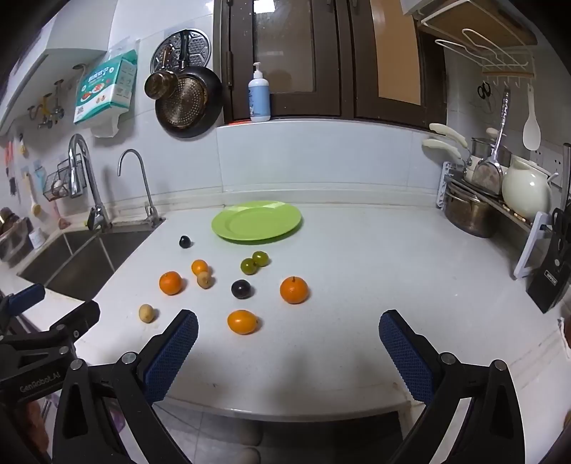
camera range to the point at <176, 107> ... 470 mm.
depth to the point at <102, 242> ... 538 mm.
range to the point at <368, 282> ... 347 mm.
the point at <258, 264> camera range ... 386 mm.
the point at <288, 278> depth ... 314 mm.
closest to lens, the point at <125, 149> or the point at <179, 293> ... The point at <179, 293>.
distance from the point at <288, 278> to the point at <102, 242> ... 661 mm.
